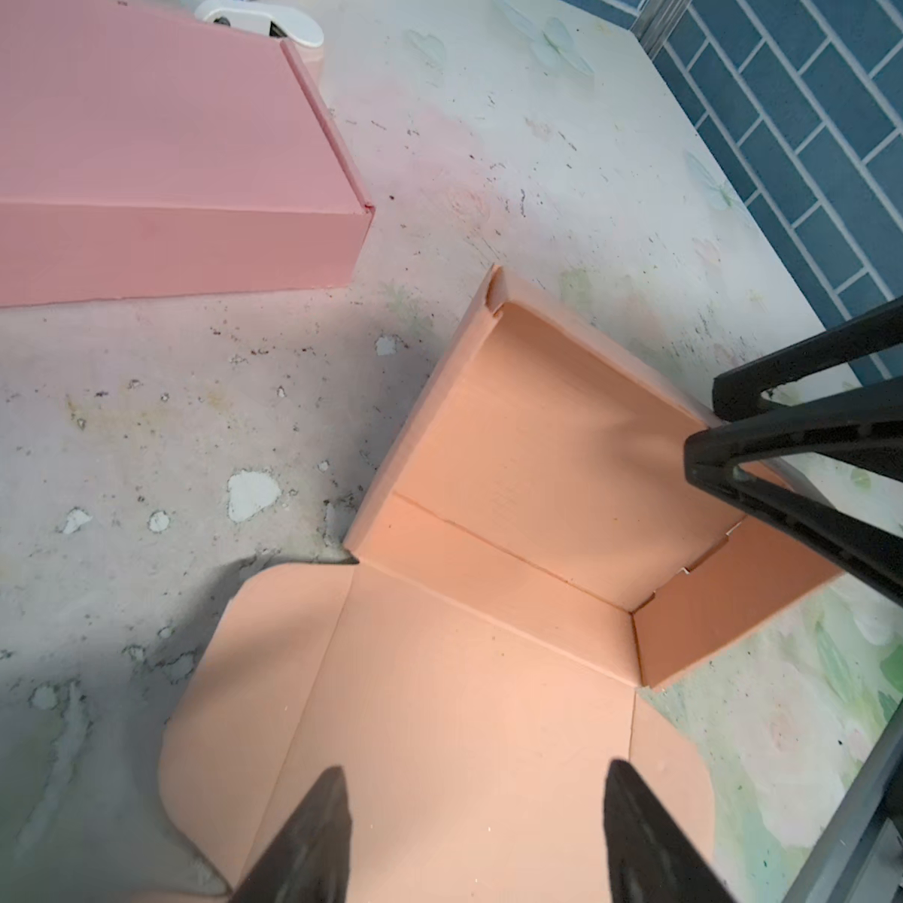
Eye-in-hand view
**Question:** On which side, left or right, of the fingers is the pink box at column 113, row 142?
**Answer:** left

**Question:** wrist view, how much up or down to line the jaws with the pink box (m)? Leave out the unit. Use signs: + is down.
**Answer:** -0.111

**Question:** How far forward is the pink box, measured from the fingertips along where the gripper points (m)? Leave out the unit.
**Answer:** 0.153

